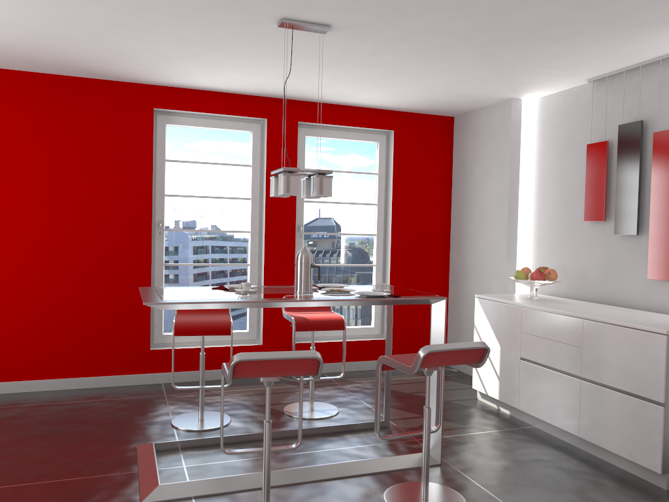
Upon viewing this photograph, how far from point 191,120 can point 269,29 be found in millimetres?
1907

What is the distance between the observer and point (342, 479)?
10.5ft

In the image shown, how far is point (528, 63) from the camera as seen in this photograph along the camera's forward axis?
4.11 metres

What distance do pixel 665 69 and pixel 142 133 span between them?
4.05 meters

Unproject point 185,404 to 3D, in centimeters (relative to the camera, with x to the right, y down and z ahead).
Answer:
(-115, 120, 450)

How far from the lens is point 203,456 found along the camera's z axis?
3485mm

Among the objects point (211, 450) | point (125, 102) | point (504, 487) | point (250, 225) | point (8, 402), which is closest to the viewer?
point (504, 487)

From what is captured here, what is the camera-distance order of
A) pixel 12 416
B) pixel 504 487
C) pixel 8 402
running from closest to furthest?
1. pixel 504 487
2. pixel 12 416
3. pixel 8 402

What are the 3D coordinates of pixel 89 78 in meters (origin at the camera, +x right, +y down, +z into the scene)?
(-2.04, -1.43, 4.82)

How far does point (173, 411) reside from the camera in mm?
4331

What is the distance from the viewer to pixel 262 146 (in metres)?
5.48

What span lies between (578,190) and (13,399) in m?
4.77

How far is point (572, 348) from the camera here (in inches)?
149

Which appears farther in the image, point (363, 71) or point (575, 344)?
point (363, 71)

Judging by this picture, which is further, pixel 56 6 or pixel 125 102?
pixel 125 102

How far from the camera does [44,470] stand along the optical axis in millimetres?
3225

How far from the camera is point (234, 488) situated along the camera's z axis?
303 cm

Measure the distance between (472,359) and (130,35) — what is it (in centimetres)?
291

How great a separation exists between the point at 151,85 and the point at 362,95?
184 cm

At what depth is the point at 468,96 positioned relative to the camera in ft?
16.8

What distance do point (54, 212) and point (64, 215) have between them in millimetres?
78

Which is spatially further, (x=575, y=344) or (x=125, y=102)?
(x=125, y=102)

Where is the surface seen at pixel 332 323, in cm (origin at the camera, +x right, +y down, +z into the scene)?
(-1, 54, 426)
